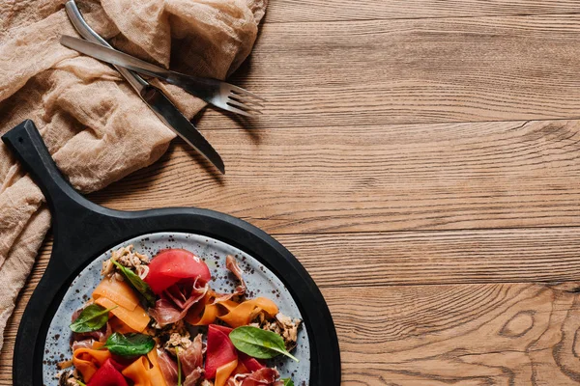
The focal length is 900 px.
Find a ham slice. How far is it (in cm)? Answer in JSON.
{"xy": [177, 302], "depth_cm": 84.2}
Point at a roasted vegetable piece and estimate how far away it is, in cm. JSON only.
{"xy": [218, 350], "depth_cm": 84.0}
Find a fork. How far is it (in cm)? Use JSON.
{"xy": [179, 79], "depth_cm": 89.3}
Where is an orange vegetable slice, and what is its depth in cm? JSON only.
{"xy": [248, 312], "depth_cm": 84.1}
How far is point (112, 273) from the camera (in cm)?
85.3
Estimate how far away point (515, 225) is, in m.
0.893
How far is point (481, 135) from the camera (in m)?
0.904
